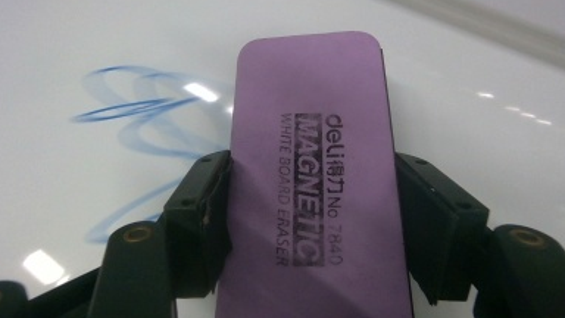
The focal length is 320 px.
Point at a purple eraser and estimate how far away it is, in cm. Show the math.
Pixel: (314, 281)
Edge pixels: (231, 184), (395, 184)
Size in pixels = 395 − 231 = 164 px
Physical size ≈ 4.3 cm
Depth = focal length × physical size ÷ size in pixels = 320 × 4.3 ÷ 164 = 8.4 cm
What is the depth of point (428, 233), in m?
0.072
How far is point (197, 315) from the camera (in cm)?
9.6
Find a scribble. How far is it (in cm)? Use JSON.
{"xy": [159, 100], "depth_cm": 14.3}
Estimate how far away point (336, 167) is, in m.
0.083
